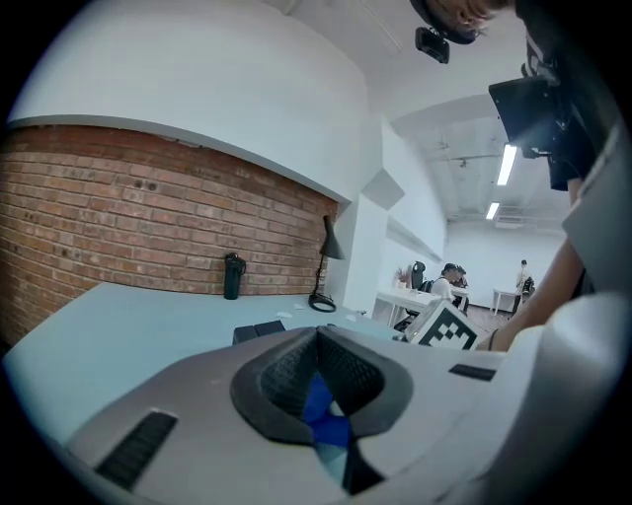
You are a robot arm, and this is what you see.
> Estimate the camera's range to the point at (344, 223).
Around 1.022 metres.
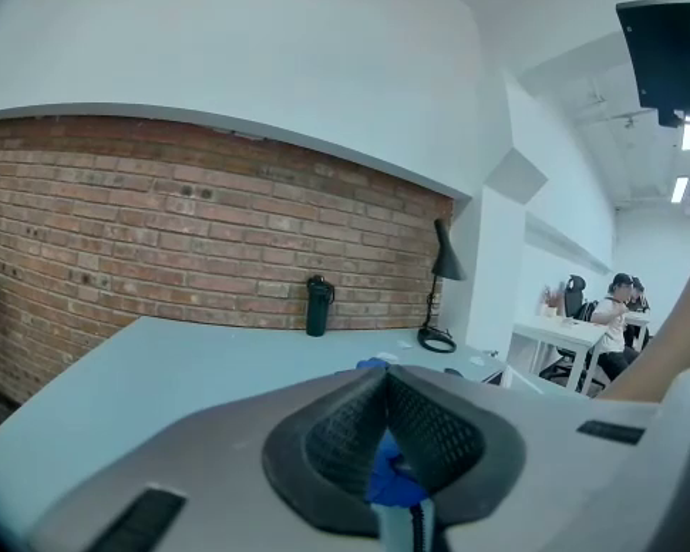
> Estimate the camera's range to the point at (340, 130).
Around 0.627 metres.
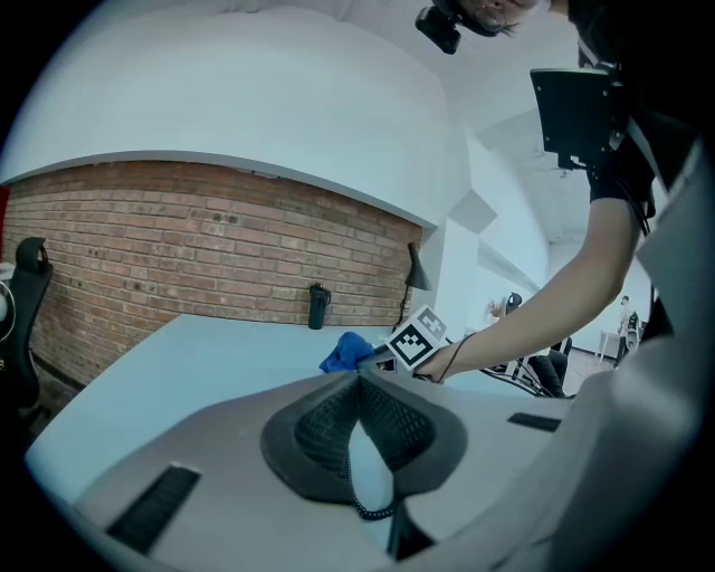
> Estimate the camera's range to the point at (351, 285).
Around 0.889 metres.
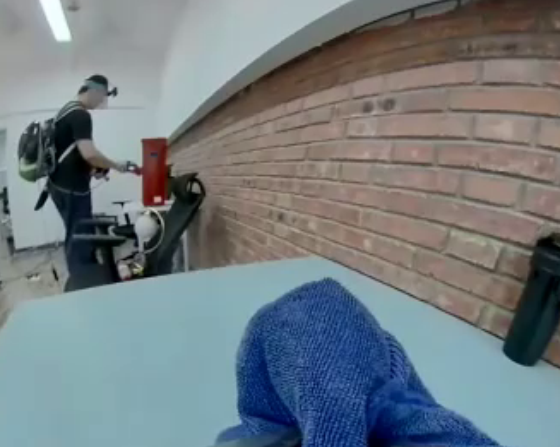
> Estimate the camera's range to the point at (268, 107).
Around 1.170 metres.
